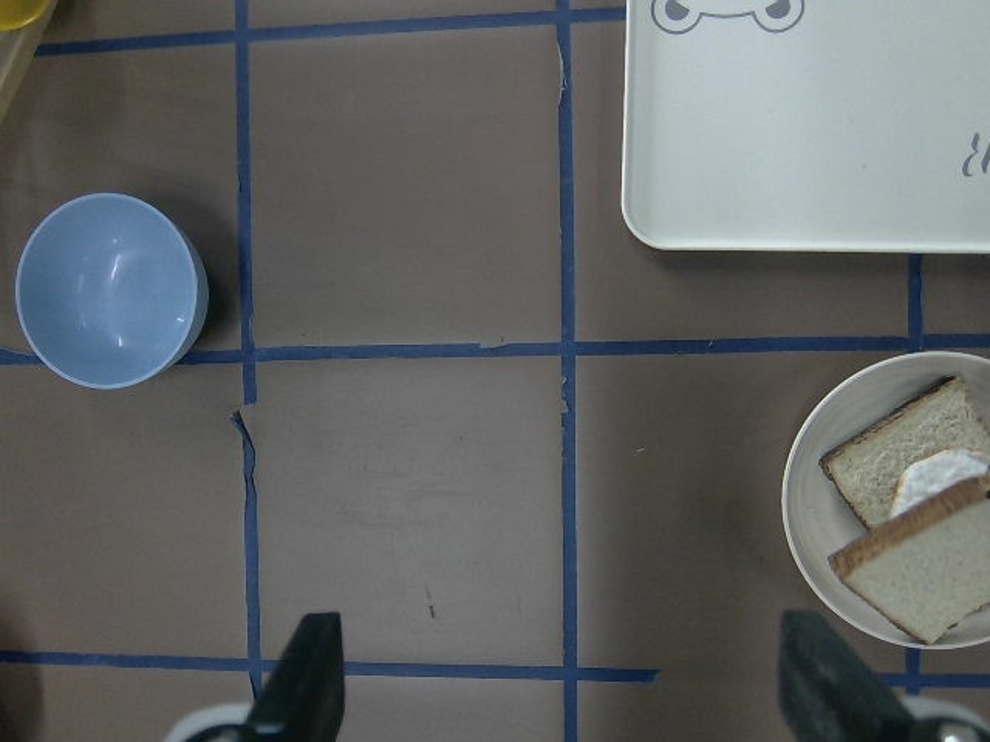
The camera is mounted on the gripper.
**Question:** Right or left: which way to slide the gripper toward the plate at (820, 521)? Tell me briefly.
**Answer:** Measured against the claw, the plate at (820, 521) lies right.

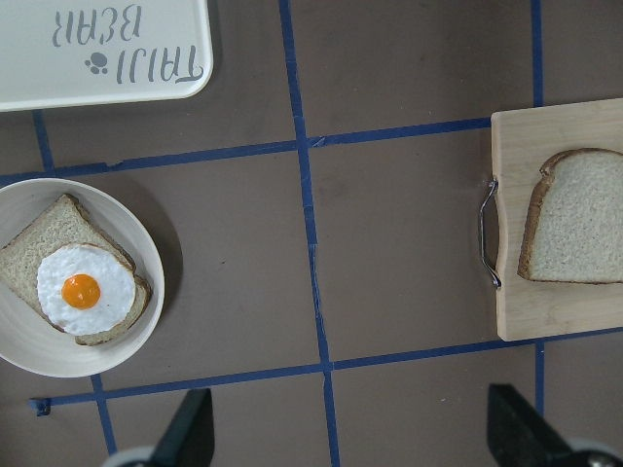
**Question:** Right or left: which way to slide the gripper toward the bread at (571, 243)? Tell me briefly.
**Answer:** Measured against the claw, the bread at (571, 243) lies right.

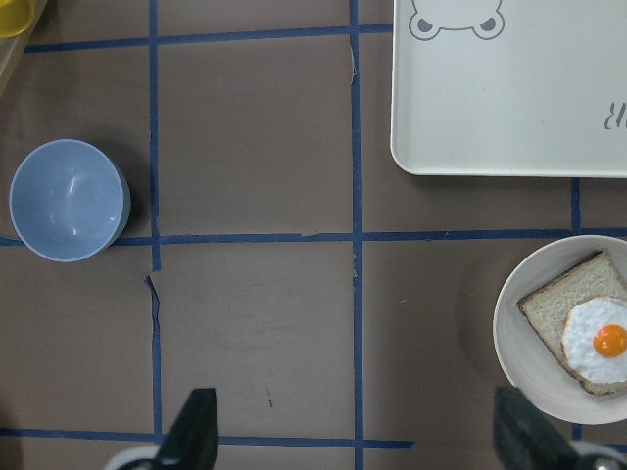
**Question:** Right or left: which way to slide the gripper toward the bread? Tell me briefly.
**Answer:** Measured against the claw, the bread lies right.

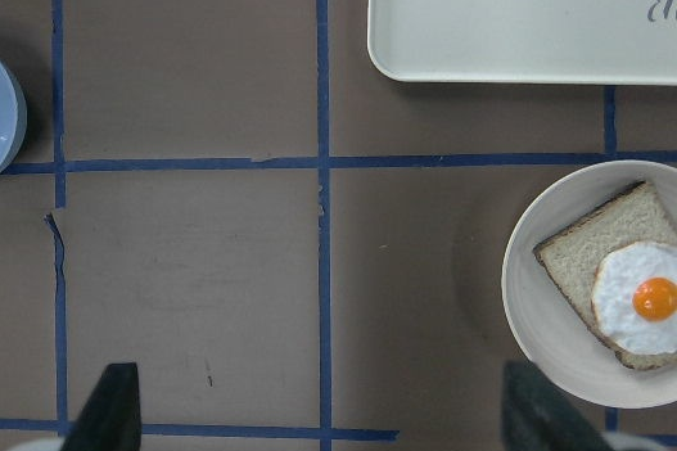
**Question:** Right or left: which way to slide the gripper toward the bread? Tell me briefly.
**Answer:** Measured against the claw, the bread lies right.

